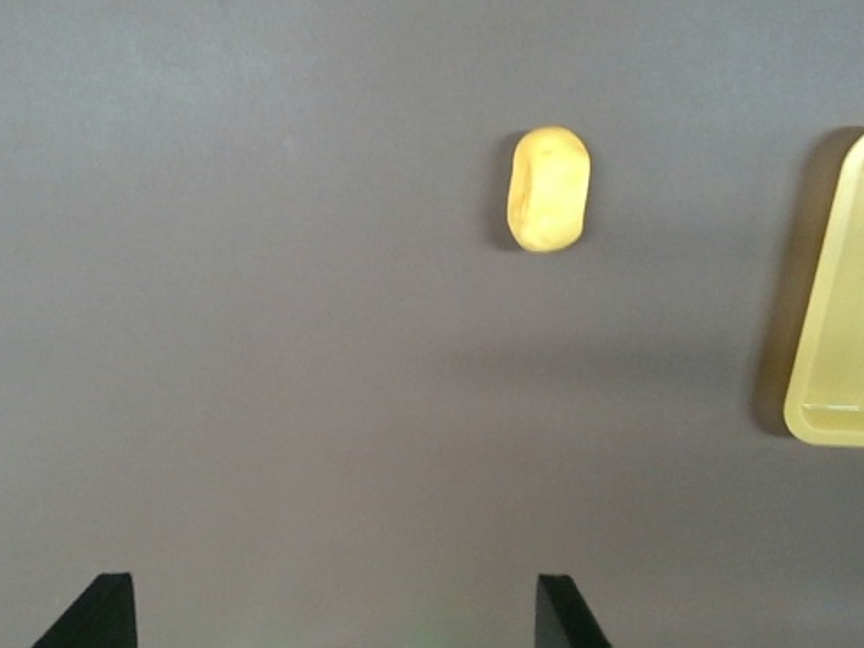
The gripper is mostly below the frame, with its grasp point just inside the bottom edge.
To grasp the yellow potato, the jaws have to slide right.
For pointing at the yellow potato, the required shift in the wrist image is up.
